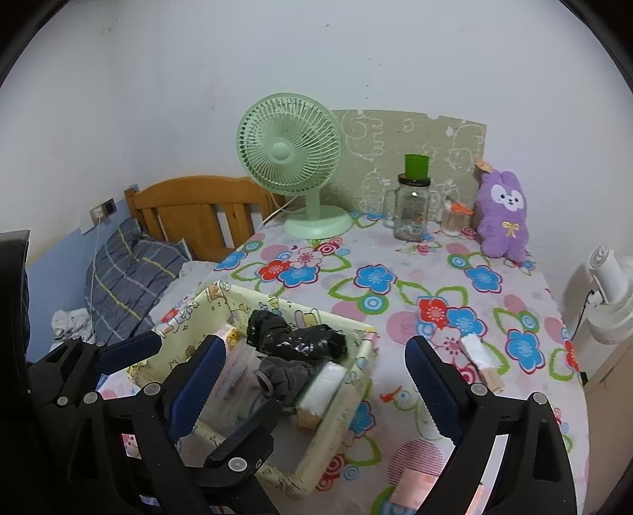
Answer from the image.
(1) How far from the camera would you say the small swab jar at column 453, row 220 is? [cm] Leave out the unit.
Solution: 50.3
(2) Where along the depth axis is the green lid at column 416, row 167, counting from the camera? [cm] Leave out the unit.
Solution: 43.2
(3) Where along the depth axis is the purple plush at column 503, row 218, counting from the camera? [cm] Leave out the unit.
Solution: 40.7
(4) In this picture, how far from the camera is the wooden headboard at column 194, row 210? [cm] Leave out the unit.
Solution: 86.4
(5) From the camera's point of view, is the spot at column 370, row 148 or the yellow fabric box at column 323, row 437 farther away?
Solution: spot at column 370, row 148
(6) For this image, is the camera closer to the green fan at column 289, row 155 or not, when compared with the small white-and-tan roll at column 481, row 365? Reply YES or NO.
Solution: NO
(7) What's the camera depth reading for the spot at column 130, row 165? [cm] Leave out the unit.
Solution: 90.1
